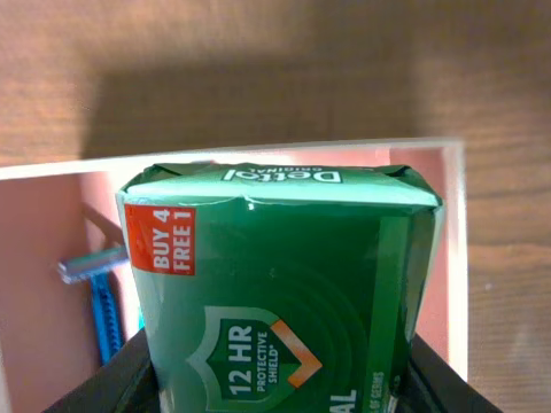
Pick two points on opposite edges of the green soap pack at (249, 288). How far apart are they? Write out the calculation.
Real size ≈ 4.7 cm
Edges: (138, 288), (424, 288)
Size in the image = 424 - 138 = 286 px
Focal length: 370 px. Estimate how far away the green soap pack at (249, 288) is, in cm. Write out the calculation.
Depth = focal length · real size / size in the image = 370 · 4.7 / 286 = 6.1 cm
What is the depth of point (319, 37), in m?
0.21
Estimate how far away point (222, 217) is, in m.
0.06
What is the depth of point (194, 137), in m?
0.22
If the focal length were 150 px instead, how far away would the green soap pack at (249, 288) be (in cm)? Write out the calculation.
Depth = focal length · real size / size in the image = 150 · 4.7 / 286 = 2.5 cm
